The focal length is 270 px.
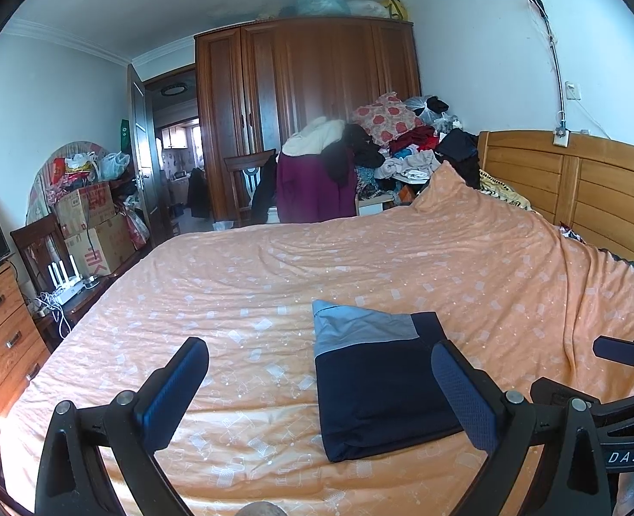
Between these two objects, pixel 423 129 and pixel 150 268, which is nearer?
pixel 150 268

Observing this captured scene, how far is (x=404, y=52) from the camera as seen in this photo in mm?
2016

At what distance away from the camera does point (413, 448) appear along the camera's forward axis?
27.6cm

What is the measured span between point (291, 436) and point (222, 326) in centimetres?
31.8

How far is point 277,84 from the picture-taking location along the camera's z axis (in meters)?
2.110

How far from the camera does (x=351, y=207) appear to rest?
1.835m

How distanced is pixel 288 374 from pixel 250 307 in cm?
24.6

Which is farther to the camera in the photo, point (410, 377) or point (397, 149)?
point (397, 149)

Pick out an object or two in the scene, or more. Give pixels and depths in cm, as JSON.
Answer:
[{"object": "brown wooden wardrobe", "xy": [306, 97], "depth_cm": 218.2}]

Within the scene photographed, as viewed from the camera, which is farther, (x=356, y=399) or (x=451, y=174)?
(x=451, y=174)

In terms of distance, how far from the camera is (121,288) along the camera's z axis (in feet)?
2.317

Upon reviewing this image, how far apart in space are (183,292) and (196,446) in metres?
0.503

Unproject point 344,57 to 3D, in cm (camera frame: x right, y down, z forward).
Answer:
(25.6, -193.7, 202.2)

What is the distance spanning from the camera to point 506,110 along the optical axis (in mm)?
1128

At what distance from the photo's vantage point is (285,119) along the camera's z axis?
2.255 m

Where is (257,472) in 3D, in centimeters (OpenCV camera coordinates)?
(-8.1, 28.0, 25.9)

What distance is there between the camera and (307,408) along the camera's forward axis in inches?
13.95

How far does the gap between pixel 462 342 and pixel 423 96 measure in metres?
2.332
